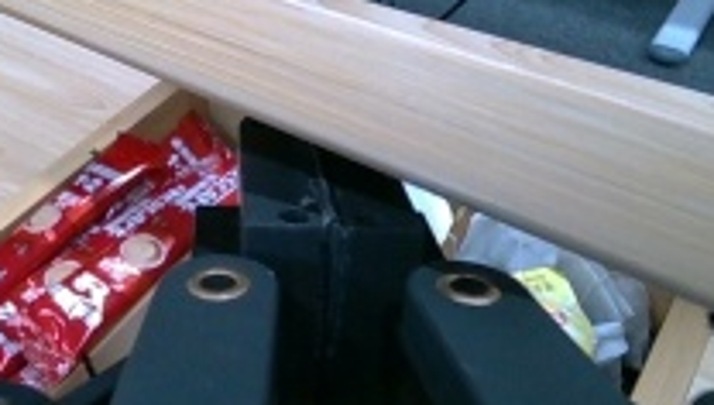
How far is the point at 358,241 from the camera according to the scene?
0.259ft

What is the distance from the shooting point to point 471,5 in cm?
166.6

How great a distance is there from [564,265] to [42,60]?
0.355 metres

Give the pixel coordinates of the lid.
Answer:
(471, 108)

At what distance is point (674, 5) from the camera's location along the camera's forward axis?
1651mm

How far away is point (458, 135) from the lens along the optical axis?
0.247 feet

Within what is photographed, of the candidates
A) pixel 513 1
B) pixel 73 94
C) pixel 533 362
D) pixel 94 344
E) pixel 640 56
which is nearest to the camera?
pixel 533 362

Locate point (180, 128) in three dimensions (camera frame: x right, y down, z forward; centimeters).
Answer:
(-8.0, -3.3, 32.7)

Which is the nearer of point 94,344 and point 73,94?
point 94,344

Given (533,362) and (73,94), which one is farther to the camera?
(73,94)

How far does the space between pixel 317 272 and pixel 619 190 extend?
31mm

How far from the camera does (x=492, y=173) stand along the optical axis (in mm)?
74

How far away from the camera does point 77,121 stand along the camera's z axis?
0.418 m

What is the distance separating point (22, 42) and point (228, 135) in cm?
22.6

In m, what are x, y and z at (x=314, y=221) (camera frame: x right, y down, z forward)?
(-0.005, 0.002, 0.081)

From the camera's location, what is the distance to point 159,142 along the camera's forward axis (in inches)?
12.60

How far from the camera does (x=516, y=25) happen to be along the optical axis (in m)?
1.609

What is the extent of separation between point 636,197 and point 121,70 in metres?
0.429
